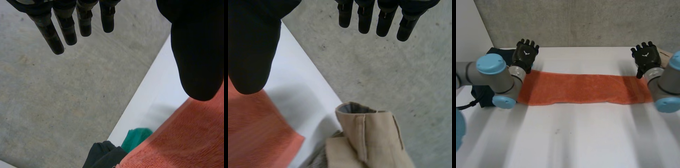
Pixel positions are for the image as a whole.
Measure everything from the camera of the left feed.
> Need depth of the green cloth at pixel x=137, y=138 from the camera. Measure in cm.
Around 31.9 cm.
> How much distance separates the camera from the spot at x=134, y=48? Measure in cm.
Around 55.9 cm.
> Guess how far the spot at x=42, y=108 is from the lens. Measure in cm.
Around 48.7 cm.
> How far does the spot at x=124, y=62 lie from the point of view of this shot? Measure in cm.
Around 55.0 cm.
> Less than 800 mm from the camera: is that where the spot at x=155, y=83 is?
Yes.
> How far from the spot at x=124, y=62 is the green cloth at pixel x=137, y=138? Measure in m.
Around 0.315 m.
